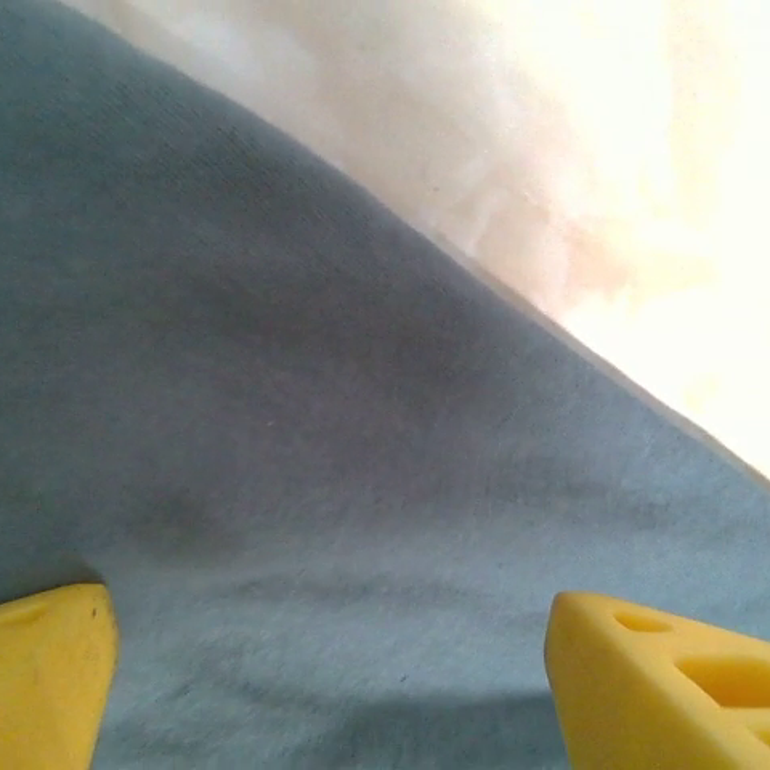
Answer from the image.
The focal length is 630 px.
**Is the cloth at pixel <141, 356> to your left, gripper-wise? Reply YES or NO.**
YES

**Along the approach direction, how far is the cloth at pixel <141, 356> past the fingertips? Tell me briefly.**
Still 0.7 inches.

**Figure out if the end effector must move up or down in its own image frame to point at the cloth at pixel <141, 356>. Tell me briefly.**
Up.

